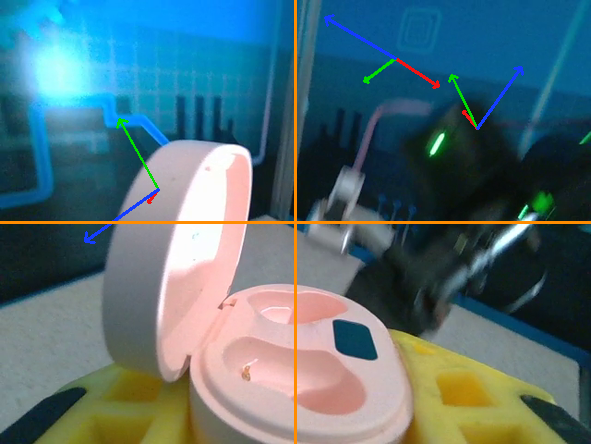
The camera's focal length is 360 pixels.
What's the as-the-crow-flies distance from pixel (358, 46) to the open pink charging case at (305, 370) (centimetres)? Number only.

81.7

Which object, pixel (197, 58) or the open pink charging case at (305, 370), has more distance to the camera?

pixel (197, 58)

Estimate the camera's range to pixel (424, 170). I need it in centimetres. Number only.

26.7

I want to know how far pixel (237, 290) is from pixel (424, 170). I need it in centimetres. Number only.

44.8

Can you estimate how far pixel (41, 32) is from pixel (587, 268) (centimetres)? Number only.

90.5

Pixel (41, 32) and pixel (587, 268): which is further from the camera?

pixel (587, 268)

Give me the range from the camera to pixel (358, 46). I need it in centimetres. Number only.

76.5

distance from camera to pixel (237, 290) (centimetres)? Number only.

63.6

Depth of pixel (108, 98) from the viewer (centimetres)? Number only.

55.8

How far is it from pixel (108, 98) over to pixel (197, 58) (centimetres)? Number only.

18.1

